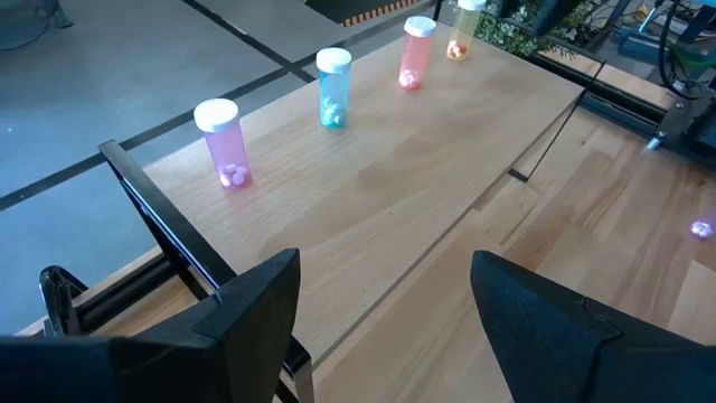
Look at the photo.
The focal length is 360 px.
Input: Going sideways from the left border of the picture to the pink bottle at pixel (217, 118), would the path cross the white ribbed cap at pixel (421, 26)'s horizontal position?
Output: No.
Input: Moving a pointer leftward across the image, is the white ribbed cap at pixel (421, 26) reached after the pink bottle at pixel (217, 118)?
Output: No.
